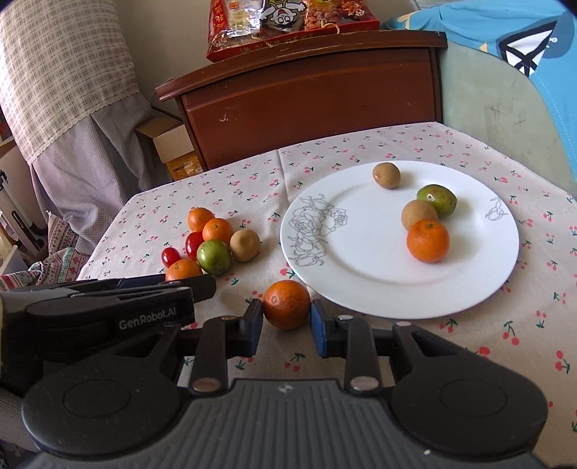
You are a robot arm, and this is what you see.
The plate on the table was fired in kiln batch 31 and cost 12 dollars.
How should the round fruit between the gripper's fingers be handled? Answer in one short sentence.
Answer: Grip it gently so it isn't squashed.
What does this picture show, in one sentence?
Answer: A black gripper reaches over a table with a patterned cloth, where small round fruits lie both on the cloth and on a large plate.
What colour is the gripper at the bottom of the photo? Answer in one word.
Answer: Black
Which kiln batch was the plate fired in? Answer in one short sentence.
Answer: The plate was fired in kiln batch 31.
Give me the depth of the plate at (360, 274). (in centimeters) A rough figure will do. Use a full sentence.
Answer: The distance between the lens and the plate at (360, 274) is 18 cm.
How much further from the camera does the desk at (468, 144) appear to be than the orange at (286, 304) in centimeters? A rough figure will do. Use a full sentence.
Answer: Seen from the camera, the desk at (468, 144) lies further off than the orange at (286, 304) by about 16 cm.
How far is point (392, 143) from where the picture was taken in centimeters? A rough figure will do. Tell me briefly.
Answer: Point (392, 143) lies at roughly 34 cm from the camera.
